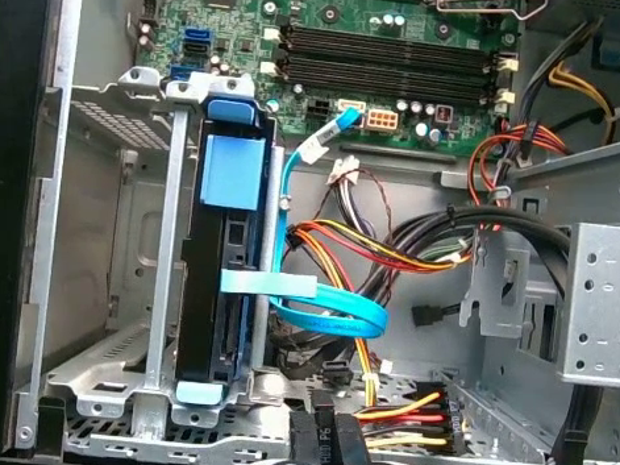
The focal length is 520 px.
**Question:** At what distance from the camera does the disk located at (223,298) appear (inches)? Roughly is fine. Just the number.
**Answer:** 8

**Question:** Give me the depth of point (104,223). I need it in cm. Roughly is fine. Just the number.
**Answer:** 32

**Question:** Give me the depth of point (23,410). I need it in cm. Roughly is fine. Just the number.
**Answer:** 18

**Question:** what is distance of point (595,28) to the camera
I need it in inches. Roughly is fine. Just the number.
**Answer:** 13

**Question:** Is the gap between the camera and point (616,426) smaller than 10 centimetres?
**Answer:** No

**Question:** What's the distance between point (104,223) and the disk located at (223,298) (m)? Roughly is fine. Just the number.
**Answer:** 0.16

